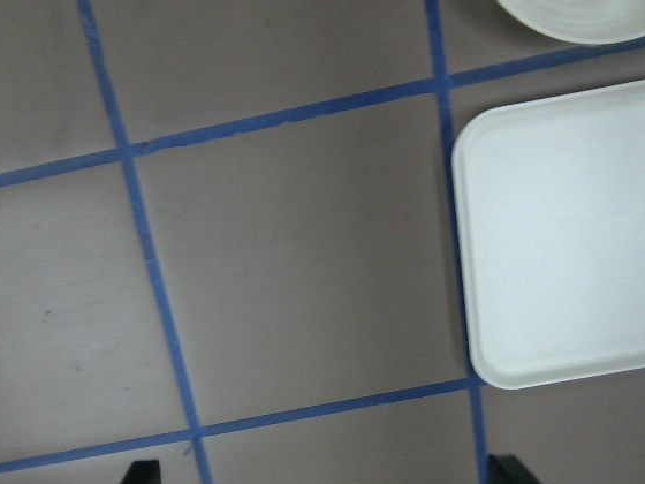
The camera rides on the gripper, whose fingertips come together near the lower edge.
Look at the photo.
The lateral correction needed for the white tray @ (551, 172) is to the right.
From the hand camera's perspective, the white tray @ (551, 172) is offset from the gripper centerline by 109 millimetres up.
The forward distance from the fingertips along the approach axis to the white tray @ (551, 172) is 258 millimetres.
